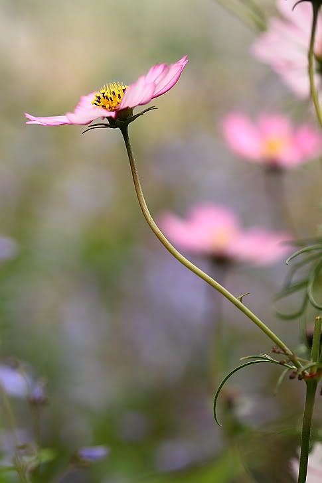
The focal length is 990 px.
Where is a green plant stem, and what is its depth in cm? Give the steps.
Pixel: (192, 265)
Endpoints: (120, 129), (295, 366)
Apparent span = √((295 − 120)² + (366 − 129)²) = 295 px
Real span ≈ 11.1 cm
Distance from the camera = focal length × real span ÷ apparent span = 990 × 11.1 ÷ 295 = 37.3 cm
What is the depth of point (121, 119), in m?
0.390
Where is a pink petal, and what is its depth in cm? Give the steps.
Pixel: (76, 116)
Endpoints: (27, 123), (114, 112)
Apparent span = √((114 − 27)² + (123 − 112)²) = 88 px
Real span ≈ 3.4 cm
Distance from the camera = focal length × real span ÷ apparent span = 990 × 3.4 ÷ 88 = 38.2 cm
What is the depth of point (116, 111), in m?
0.386
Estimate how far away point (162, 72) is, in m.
0.380
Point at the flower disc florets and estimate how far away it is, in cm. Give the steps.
Pixel: (109, 96)
Endpoints: (93, 105), (127, 85)
Apparent span = √((127 − 93)² + (105 − 85)²) = 39 px
Real span ≈ 1.6 cm
Distance from the camera = focal length × real span ÷ apparent span = 990 × 1.6 ÷ 39 = 40.6 cm
